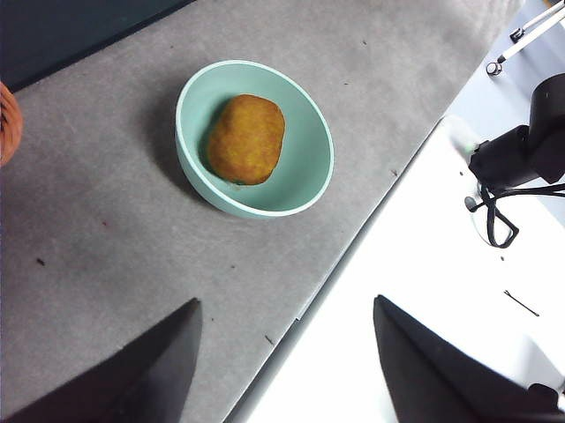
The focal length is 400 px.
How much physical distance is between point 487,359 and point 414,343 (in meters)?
0.365

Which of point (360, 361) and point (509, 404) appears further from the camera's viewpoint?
point (360, 361)

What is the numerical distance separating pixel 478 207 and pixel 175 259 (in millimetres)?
341

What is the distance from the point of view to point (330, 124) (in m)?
0.395

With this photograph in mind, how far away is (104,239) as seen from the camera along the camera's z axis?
263 millimetres

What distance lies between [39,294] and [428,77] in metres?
0.465

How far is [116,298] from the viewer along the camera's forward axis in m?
0.256

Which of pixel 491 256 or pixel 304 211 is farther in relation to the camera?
pixel 491 256

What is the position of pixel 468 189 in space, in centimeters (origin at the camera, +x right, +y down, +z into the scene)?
(20.5, -2.5, 46.0)

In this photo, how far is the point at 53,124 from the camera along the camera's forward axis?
0.887ft

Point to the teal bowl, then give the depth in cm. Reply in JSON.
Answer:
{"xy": [309, 154], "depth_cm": 32.2}

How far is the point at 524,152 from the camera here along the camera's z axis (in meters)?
0.407

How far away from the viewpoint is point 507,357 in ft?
1.340

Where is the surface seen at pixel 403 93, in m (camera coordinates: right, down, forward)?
(0.133, -0.137, 0.465)

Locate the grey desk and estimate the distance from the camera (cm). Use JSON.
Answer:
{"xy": [107, 219], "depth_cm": 26.8}

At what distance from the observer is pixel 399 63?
47.8cm

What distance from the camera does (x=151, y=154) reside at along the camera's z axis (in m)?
0.297

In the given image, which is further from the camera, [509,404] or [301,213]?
[301,213]

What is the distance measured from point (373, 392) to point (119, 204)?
0.242 m

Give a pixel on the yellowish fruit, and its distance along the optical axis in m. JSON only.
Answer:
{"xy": [248, 137], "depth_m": 0.286}
